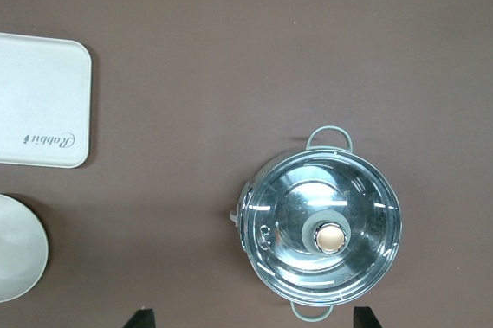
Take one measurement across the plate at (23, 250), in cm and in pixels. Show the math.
True span: about 16.5 cm
Edge pixels: (22, 204), (22, 294)
Span in the image = 294 - 204 = 90 px
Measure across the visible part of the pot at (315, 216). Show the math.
True span: about 24.1 cm
Edge pixels: (255, 269), (385, 180)
Span in the image = sqrt((385 - 255)^2 + (269 - 180)^2) = 158 px
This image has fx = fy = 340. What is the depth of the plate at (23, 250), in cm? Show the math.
Depth = focal length * true span / span in the image = 340 * 16.5 / 90 = 62.3 cm
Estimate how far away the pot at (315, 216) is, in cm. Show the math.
Depth = focal length * true span / span in the image = 340 * 24.1 / 158 = 51.9 cm
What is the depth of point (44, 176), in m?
0.601
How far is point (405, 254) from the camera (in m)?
0.654
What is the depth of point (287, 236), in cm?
58.5
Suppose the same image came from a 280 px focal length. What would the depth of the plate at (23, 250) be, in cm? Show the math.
Depth = focal length * true span / span in the image = 280 * 16.5 / 90 = 51.3 cm
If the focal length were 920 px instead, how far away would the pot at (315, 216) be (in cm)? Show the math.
Depth = focal length * true span / span in the image = 920 * 24.1 / 158 = 140.3 cm
